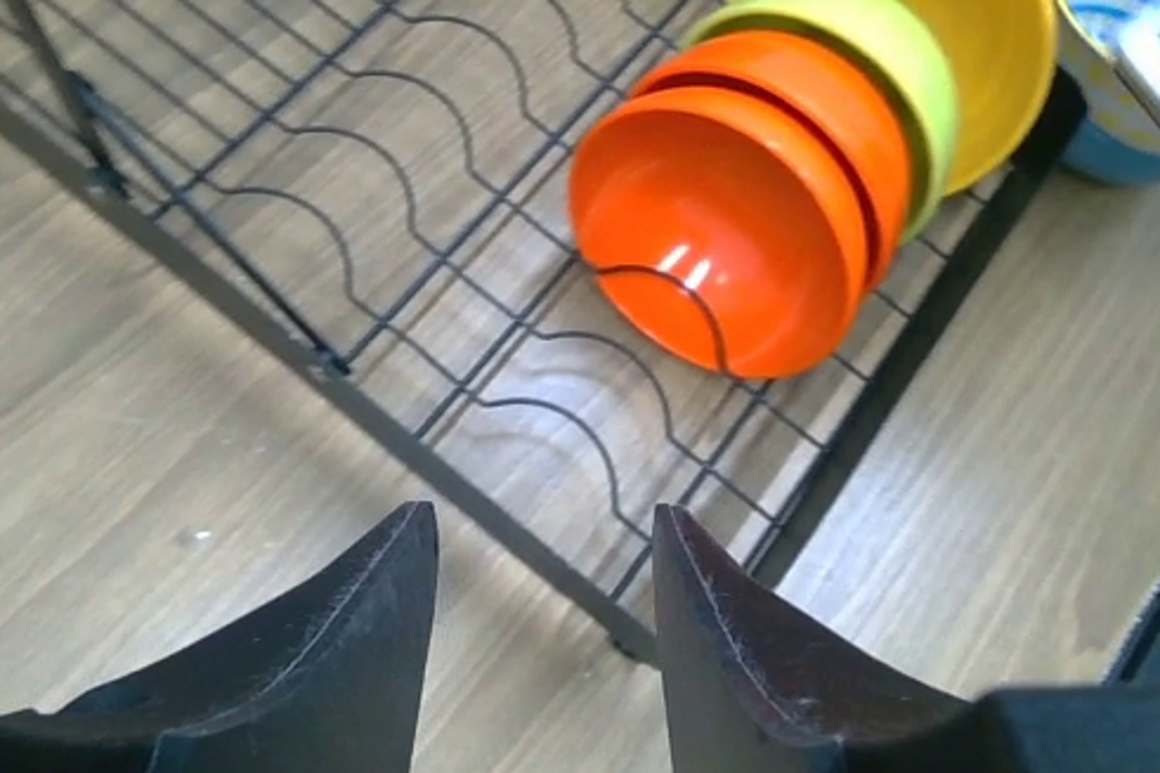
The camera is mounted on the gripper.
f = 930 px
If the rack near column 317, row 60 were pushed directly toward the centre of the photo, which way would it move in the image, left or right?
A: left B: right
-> B: right
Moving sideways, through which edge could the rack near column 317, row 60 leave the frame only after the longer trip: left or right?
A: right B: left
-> A: right
